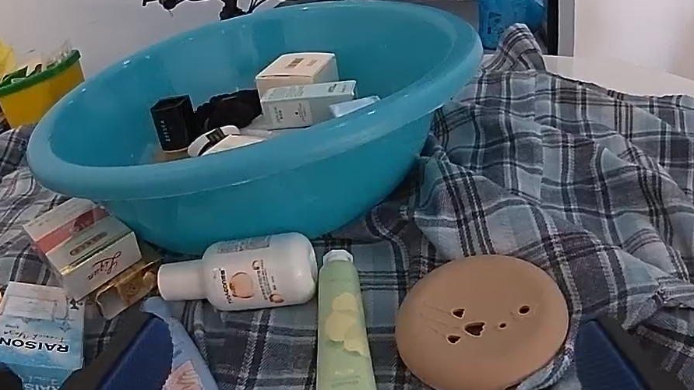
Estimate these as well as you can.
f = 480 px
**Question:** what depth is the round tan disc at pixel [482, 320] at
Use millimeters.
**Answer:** ~207 millimeters

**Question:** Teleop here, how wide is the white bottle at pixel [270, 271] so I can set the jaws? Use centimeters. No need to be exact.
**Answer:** ~4 centimeters

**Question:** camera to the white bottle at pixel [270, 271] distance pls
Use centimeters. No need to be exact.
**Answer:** ~24 centimeters

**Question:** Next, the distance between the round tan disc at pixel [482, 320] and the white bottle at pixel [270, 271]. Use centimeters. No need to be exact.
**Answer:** ~11 centimeters

